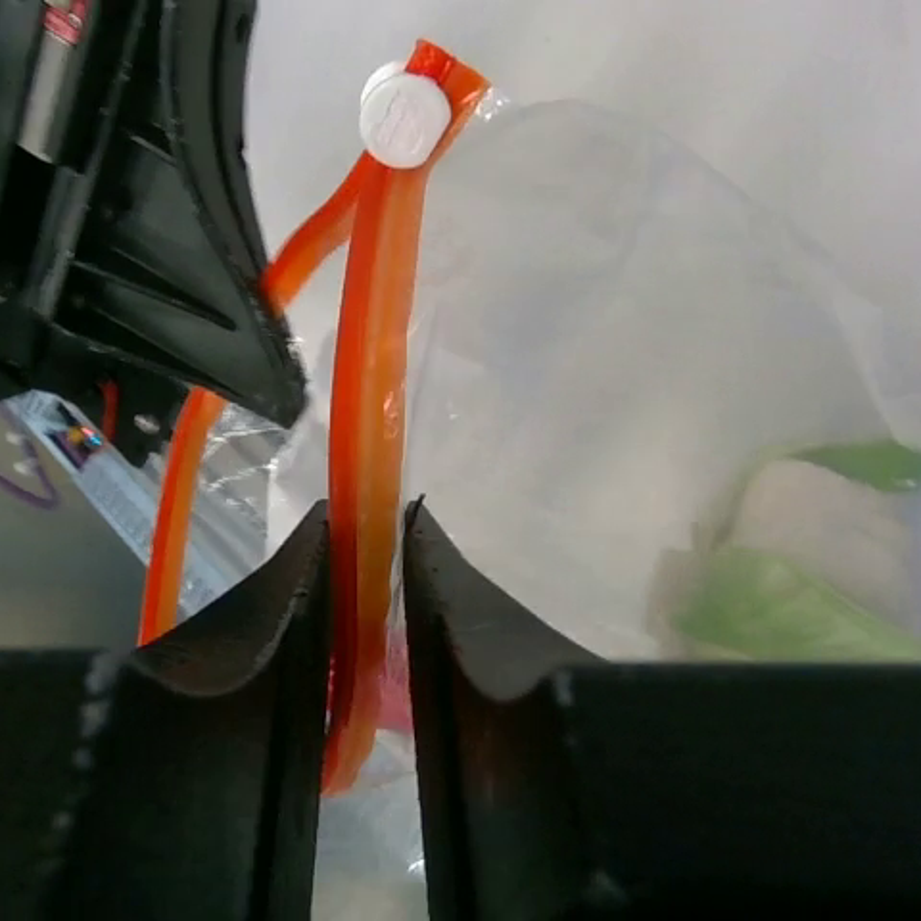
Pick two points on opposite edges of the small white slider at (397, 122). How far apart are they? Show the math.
True size ≈ 1.5 cm
Opposite edges: (379, 160), (420, 77)
Apparent size = √((420 - 379)² + (160 - 77)²) = 93 px
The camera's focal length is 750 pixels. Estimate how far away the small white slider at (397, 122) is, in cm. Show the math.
Depth = focal length × true size / apparent size = 750 × 1.5 / 93 = 12.1 cm
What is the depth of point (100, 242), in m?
0.215
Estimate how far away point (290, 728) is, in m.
0.088
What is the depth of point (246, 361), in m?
0.232
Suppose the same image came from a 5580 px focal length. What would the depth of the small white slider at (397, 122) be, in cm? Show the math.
Depth = focal length × true size / apparent size = 5580 × 1.5 / 93 = 90.0 cm
